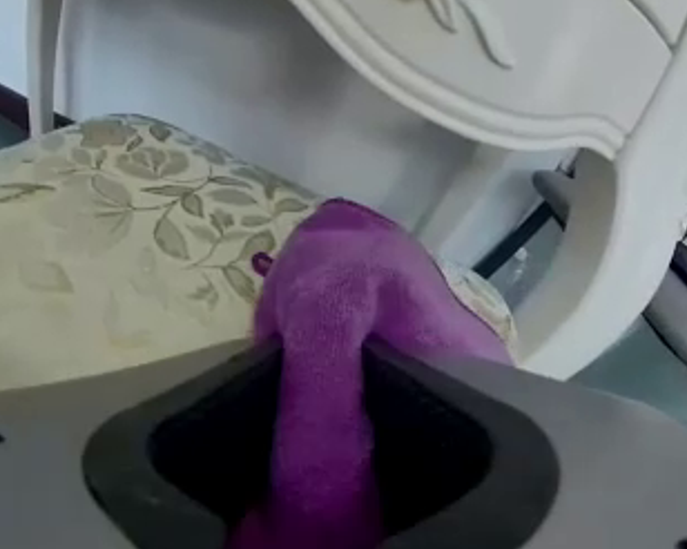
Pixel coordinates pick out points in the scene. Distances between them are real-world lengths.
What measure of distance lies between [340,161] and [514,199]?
35.8cm

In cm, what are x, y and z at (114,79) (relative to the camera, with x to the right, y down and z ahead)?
(-52.9, -41.3, 57.7)

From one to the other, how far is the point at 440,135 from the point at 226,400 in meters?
0.576

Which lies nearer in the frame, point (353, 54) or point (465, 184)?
point (353, 54)

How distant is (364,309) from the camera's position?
4.35 inches

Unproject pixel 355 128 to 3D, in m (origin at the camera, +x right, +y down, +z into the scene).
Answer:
(0.025, -0.269, 0.583)

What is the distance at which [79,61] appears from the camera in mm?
552

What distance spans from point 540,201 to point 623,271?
1.678 feet

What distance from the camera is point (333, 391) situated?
102mm

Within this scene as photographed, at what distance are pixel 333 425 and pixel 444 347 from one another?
0.138ft

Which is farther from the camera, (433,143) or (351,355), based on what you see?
(433,143)

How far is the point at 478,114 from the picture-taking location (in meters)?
0.138

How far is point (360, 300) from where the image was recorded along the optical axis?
11.1 centimetres

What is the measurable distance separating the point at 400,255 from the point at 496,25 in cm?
10.6

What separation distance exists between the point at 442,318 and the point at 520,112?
101mm

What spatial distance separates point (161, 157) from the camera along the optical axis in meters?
0.183

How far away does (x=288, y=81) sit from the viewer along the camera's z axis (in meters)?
0.539

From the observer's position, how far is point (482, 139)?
0.146 m

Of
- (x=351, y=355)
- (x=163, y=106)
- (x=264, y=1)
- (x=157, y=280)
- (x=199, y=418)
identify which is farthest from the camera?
(x=163, y=106)

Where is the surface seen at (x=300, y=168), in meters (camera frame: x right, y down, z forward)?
(-0.090, -0.216, 0.666)

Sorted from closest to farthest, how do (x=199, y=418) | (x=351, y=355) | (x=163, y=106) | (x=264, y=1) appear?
(x=199, y=418) → (x=351, y=355) → (x=264, y=1) → (x=163, y=106)

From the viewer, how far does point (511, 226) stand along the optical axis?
2.237ft
